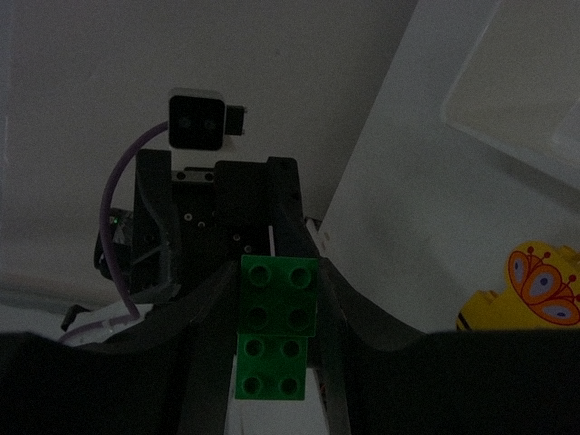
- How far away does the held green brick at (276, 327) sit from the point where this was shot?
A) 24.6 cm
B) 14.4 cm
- B) 14.4 cm
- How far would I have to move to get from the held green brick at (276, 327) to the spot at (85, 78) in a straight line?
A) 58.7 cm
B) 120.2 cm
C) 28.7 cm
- A) 58.7 cm
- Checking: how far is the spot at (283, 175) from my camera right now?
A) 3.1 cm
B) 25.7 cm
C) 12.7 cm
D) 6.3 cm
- B) 25.7 cm
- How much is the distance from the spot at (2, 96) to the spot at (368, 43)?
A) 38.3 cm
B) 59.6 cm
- B) 59.6 cm
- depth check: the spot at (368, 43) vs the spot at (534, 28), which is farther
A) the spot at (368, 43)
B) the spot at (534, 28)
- A) the spot at (368, 43)
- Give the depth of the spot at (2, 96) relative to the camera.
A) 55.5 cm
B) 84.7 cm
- A) 55.5 cm
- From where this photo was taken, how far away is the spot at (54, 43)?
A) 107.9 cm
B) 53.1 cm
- B) 53.1 cm
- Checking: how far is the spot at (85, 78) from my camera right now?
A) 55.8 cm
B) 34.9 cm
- A) 55.8 cm
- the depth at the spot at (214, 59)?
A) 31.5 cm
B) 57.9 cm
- B) 57.9 cm
